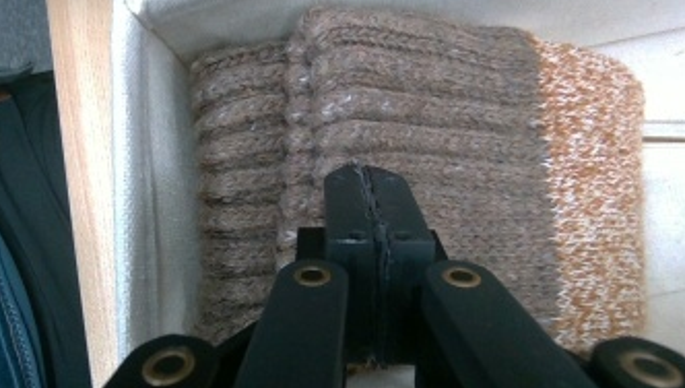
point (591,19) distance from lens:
15.4 centimeters
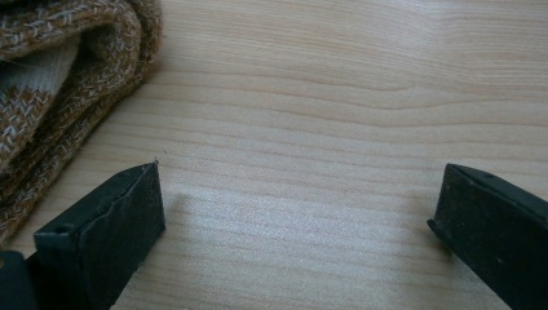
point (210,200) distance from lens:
10.1 centimeters
